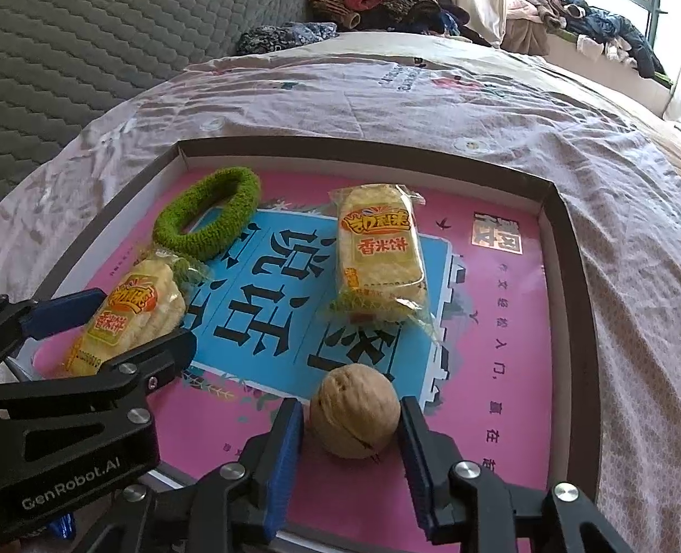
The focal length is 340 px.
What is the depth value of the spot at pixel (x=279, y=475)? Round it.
I'd say 3 inches.
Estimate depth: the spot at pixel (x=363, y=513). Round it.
Roughly 4 inches from the viewpoint.
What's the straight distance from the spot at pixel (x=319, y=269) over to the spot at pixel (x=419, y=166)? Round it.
Approximately 4 inches.
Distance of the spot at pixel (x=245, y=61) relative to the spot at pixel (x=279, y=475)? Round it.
About 29 inches, straight-line.
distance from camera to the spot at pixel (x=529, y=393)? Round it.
Estimated at 5 inches.
